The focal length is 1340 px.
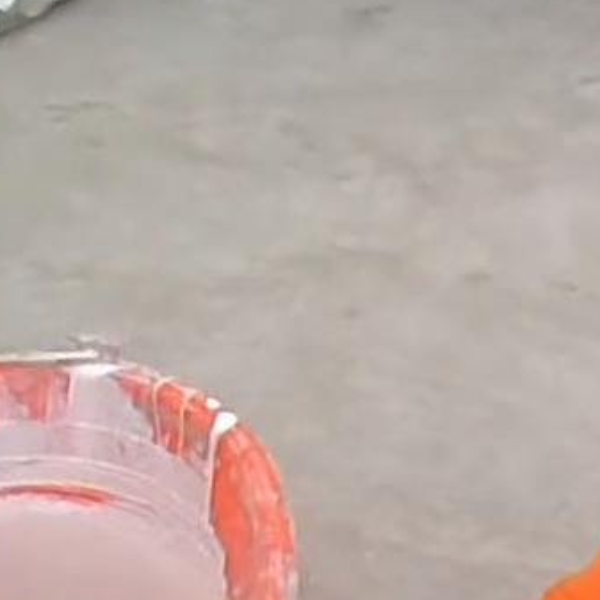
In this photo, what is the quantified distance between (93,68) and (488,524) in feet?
1.89

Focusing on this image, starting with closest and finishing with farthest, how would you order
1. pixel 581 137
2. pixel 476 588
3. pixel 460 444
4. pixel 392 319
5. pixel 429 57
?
pixel 476 588 → pixel 460 444 → pixel 392 319 → pixel 581 137 → pixel 429 57

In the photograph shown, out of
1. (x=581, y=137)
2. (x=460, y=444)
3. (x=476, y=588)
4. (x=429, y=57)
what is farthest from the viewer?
(x=429, y=57)

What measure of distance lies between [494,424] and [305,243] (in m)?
0.21

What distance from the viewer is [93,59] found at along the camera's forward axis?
1146 millimetres

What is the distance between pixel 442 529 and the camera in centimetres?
74.3

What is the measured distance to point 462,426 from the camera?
81.9cm

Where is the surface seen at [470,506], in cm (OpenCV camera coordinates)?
(9.2, 11.2, 75.7)

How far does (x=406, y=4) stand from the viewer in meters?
1.25

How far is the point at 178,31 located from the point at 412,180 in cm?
30.9

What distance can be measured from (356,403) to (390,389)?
1.17 inches

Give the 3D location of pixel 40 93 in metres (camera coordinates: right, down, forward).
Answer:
(-0.220, -0.174, 1.109)

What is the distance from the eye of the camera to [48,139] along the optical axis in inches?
41.62

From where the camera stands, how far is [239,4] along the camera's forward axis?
1.25 metres

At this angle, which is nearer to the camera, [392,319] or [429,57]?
[392,319]

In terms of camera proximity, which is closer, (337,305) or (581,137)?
(337,305)

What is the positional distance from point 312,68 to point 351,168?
15.9cm

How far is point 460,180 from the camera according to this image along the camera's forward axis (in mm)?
1017

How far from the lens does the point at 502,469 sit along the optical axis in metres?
0.78

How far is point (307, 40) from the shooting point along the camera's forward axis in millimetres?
1200

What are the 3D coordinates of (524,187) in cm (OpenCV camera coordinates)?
(16.2, -8.2, 99.3)

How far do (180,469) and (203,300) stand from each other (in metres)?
0.29

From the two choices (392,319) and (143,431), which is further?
(392,319)
